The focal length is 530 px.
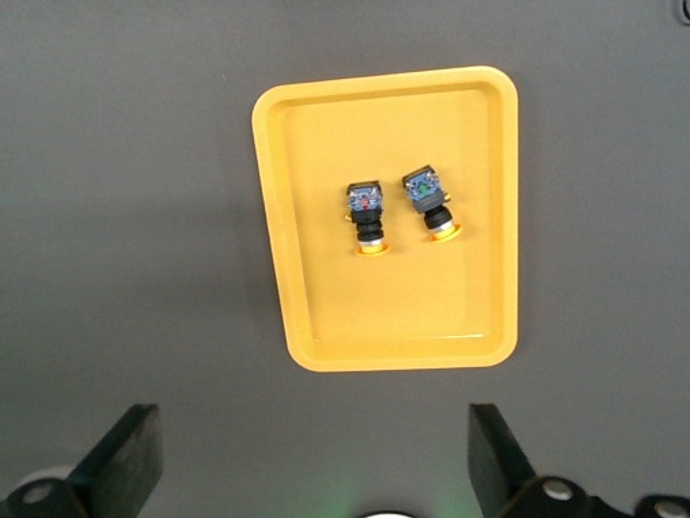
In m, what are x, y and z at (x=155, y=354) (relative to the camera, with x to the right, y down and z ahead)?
(-0.249, 0.125, 0.693)

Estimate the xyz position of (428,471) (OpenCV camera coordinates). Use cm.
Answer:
(11.2, 28.4, 71.8)

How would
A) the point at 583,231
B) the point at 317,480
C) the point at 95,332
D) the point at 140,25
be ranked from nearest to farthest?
the point at 140,25 → the point at 583,231 → the point at 95,332 → the point at 317,480

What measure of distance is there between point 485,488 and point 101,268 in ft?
2.044

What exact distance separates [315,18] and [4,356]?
0.613 m

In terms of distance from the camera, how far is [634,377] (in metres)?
0.635

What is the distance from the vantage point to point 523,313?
2.032 ft

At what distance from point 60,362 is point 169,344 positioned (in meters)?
0.164

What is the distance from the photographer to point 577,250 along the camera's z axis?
585 mm

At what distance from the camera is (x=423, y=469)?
28.28 inches

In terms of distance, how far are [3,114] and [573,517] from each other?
693 millimetres

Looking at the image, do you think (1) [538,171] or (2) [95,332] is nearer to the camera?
(1) [538,171]

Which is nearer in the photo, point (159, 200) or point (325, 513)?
point (159, 200)

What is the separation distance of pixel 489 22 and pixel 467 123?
99mm

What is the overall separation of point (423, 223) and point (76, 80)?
1.368ft

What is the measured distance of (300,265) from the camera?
618 millimetres

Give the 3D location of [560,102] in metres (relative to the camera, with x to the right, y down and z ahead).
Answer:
(0.219, -0.159, 0.529)

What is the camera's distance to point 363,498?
2.449 feet

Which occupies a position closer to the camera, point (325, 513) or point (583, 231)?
point (583, 231)

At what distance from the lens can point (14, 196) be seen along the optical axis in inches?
24.76

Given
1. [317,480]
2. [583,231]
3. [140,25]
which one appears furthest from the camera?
[317,480]

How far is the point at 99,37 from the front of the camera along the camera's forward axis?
549mm

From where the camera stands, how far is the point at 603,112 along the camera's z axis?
0.528 metres
